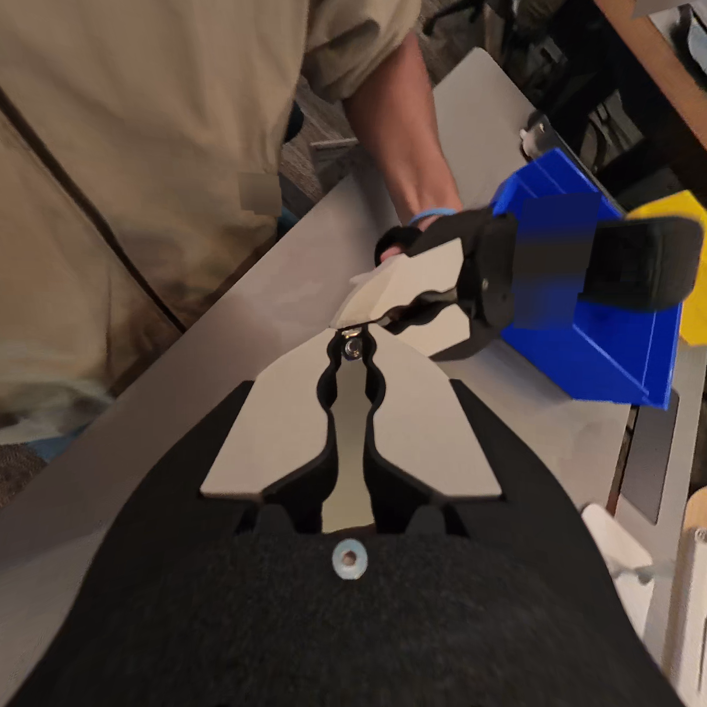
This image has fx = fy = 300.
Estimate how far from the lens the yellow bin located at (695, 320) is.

The distance between the camera and the yellow bin located at (695, 320) comes out to 55.1 centimetres.

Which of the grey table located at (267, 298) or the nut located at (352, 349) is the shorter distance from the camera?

In the comparison between the grey table located at (267, 298) and the nut located at (352, 349), the closer to the camera is the nut.

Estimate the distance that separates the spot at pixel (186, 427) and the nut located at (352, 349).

Going straight from the spot at pixel (186, 427) to the nut located at (352, 349) covers 20.0 centimetres.

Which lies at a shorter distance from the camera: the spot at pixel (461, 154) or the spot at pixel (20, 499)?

In the depth comparison of the spot at pixel (461, 154) and the spot at pixel (20, 499), the closer one is the spot at pixel (20, 499).

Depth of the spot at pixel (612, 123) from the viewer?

From the viewpoint of this photo, the spot at pixel (612, 123) is 213.1 centimetres away.

